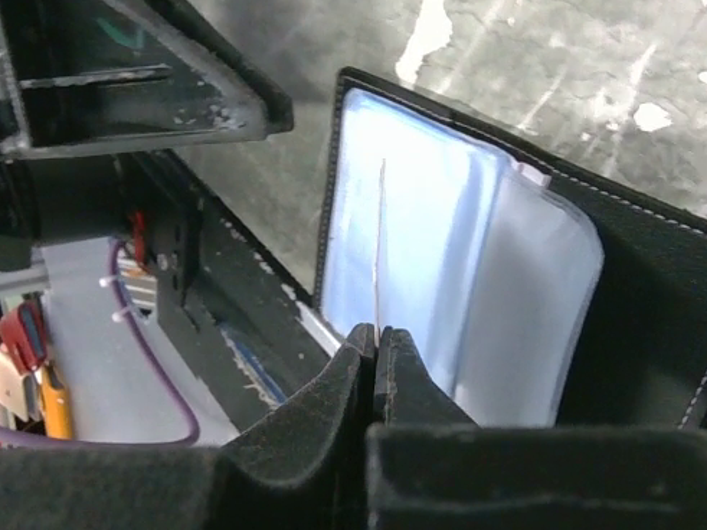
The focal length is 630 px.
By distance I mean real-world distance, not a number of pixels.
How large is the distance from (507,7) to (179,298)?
0.934 feet

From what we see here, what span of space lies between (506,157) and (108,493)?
0.16m

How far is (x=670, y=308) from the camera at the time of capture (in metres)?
0.14

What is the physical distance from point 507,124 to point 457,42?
0.03 meters

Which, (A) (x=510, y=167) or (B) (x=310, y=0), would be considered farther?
(B) (x=310, y=0)

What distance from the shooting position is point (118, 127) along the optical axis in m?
0.23

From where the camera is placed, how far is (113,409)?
2.028ft

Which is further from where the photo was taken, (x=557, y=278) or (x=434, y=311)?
(x=434, y=311)

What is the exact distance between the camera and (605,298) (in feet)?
0.52

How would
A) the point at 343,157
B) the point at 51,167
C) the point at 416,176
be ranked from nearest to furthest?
the point at 416,176, the point at 343,157, the point at 51,167

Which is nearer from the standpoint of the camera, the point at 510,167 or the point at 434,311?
the point at 510,167

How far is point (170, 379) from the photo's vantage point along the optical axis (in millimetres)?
456

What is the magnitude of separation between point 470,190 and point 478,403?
0.226 feet

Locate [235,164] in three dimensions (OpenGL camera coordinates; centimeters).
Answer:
(-5.9, 5.0, -32.2)

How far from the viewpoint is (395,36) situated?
21.0 cm

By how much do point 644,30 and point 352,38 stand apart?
0.11 m

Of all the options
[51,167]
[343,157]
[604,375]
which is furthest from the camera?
[51,167]

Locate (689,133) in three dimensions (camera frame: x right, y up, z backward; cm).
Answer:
(7.7, 3.0, -13.7)

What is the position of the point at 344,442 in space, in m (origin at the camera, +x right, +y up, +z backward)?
(-0.001, -0.023, -0.082)

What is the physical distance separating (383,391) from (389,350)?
2.4 cm

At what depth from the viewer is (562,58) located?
16.0cm

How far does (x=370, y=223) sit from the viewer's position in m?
0.22

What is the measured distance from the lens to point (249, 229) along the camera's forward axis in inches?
12.67
